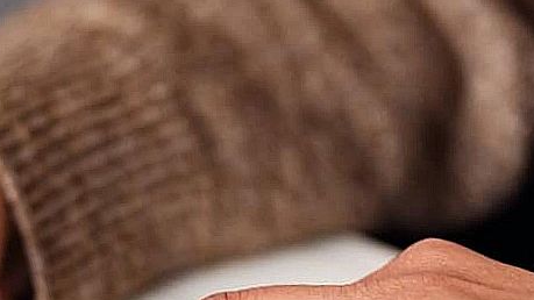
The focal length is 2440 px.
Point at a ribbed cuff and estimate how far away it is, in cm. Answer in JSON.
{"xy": [76, 154], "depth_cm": 54.3}
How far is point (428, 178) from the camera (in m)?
0.614
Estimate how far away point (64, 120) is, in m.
0.547
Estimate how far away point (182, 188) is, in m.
0.556
